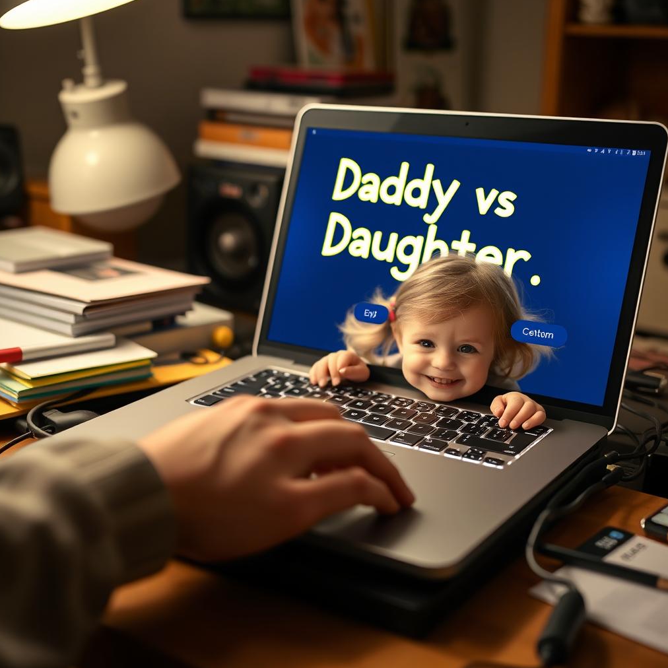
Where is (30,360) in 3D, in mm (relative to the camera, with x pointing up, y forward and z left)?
(-27, 849, 312)

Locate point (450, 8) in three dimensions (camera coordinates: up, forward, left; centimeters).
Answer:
(95, 241, -34)

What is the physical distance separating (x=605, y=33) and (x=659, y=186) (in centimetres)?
146

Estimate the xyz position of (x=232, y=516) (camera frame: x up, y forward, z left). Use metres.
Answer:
(-0.11, 0.48, 0.06)

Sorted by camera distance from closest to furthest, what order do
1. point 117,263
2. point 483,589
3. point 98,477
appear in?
1. point 98,477
2. point 483,589
3. point 117,263

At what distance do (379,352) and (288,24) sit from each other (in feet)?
4.88

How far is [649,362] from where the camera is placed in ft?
3.22

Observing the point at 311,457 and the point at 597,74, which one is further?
the point at 597,74

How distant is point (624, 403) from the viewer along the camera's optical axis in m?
0.84

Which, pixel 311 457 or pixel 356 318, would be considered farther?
pixel 356 318

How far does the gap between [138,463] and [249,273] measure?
100cm

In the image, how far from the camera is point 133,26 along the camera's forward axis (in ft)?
5.60

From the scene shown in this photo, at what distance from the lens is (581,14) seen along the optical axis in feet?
6.63

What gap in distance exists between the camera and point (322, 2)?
2.02 metres

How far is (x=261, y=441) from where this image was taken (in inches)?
19.8

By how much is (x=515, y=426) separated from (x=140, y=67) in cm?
137

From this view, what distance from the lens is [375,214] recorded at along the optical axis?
0.82 meters

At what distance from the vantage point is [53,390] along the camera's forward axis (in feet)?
2.70

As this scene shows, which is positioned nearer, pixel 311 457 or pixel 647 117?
pixel 311 457

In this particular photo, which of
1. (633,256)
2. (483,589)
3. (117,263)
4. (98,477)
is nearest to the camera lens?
(98,477)

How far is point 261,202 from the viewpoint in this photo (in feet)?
4.72

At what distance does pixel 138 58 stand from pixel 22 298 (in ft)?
3.17

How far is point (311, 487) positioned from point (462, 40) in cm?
225
